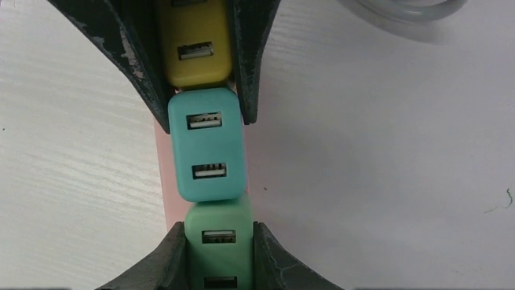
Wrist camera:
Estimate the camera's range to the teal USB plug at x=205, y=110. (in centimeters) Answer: The camera is 11.8 cm from the teal USB plug at x=205, y=110.
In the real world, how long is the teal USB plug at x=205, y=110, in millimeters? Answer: Around 39 mm long.
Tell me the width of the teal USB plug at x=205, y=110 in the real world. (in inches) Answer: The teal USB plug at x=205, y=110: about 1.0 in.
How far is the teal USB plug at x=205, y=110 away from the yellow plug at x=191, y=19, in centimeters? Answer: 3.1 cm or so.
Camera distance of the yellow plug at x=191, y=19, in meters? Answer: It's about 0.115 m away.
